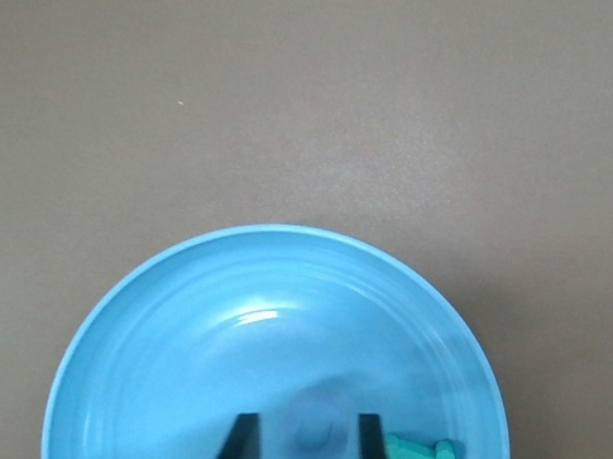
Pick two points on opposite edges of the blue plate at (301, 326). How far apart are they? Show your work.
Actual size ≈ 18.6 cm
Opposite edges: (52, 389), (497, 389)
Size in the image = 497 - 52 = 445 px
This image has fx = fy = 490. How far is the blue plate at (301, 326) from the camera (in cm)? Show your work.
Depth = focal length × actual size / size in the image = 490 × 18.6 / 445 = 20.5 cm
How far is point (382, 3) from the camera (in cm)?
23.0
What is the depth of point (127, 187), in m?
0.23
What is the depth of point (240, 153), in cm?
23.2
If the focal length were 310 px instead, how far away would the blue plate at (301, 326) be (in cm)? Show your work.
Depth = focal length × actual size / size in the image = 310 × 18.6 / 445 = 13.0 cm
